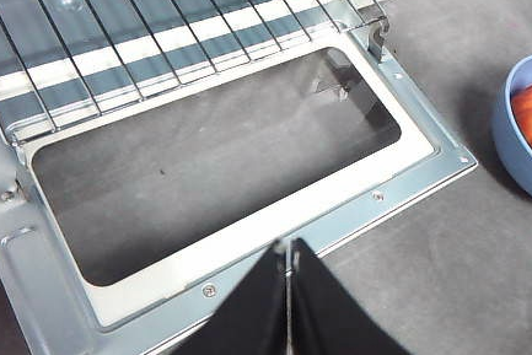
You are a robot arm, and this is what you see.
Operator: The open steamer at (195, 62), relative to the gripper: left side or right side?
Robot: Left.
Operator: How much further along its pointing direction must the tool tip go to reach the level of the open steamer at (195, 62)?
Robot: Roughly 24.8 centimeters.
